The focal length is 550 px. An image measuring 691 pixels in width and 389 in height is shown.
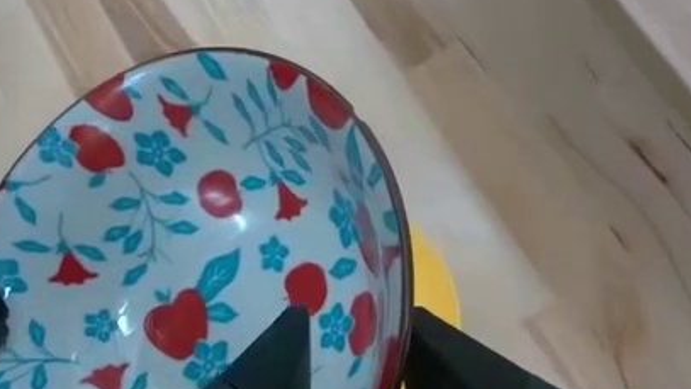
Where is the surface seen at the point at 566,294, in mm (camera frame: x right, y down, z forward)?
(113, 52, 290)

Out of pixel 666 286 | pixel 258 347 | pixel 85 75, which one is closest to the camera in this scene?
pixel 258 347

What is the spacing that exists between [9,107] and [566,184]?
33.9 cm

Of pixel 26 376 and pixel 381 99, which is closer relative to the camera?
pixel 26 376

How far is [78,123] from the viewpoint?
0.142 meters

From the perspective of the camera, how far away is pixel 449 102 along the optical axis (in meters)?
0.318

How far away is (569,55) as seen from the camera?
31.8 cm

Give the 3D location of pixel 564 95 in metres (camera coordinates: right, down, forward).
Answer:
(0.118, -0.053, 0.313)

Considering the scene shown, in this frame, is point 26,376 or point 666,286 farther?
point 666,286

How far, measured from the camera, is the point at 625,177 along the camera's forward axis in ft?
0.987

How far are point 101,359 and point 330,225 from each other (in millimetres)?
75

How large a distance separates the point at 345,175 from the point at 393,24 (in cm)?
22.7

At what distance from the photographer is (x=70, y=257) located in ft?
0.484

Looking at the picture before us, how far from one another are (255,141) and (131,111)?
34 millimetres

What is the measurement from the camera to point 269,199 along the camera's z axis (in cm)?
14.4

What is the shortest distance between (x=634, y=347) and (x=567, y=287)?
0.042m

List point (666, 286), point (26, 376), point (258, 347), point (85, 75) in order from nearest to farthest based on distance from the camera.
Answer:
1. point (258, 347)
2. point (26, 376)
3. point (666, 286)
4. point (85, 75)

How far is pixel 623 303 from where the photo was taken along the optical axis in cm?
28.7

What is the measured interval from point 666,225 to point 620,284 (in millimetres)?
39

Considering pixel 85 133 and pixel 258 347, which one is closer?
pixel 258 347

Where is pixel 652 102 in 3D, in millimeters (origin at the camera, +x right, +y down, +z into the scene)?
(162, -48, 308)

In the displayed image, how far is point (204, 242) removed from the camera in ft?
0.492

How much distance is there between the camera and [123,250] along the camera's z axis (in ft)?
0.494
